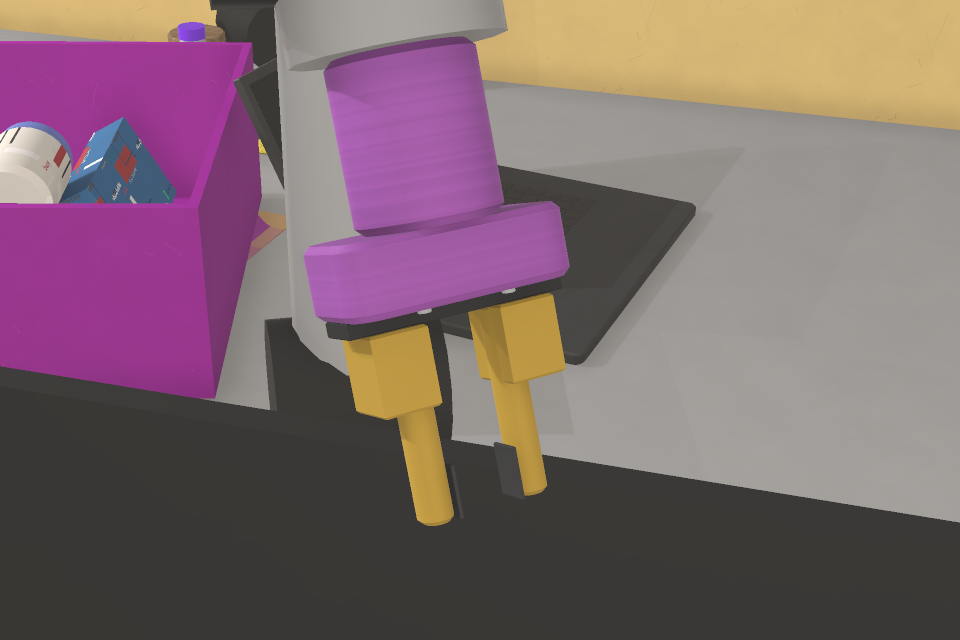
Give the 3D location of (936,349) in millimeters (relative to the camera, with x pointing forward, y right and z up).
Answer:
(1185, 405, -26)

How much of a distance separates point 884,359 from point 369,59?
0.82m

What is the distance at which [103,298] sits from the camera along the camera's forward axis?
103.8 cm

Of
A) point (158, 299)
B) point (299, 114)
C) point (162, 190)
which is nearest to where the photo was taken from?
point (299, 114)

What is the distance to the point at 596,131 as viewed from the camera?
64.07 inches

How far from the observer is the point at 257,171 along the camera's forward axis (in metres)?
1.40

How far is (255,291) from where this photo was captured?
4.108 ft

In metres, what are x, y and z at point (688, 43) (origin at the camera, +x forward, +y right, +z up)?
(1.691, 0.264, 0.350)

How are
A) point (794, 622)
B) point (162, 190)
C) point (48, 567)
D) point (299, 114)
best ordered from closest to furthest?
point (794, 622)
point (299, 114)
point (48, 567)
point (162, 190)

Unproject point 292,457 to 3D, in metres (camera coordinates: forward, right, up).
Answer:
(0.756, -0.106, -0.078)

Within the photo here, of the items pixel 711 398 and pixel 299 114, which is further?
pixel 711 398

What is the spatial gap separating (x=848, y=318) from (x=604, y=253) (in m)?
0.24

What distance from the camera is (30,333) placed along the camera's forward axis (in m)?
1.05

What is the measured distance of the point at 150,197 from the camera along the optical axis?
1319 millimetres

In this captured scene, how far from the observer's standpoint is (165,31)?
73.44 inches

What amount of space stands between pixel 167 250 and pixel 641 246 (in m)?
0.50

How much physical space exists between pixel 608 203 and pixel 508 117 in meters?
0.30

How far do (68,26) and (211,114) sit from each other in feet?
2.09

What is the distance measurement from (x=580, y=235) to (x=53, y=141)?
0.51 m

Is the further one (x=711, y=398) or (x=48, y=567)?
(x=711, y=398)

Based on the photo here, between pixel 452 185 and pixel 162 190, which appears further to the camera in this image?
pixel 162 190

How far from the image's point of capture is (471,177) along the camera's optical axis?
46.5cm

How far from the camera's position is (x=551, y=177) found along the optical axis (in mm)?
1471
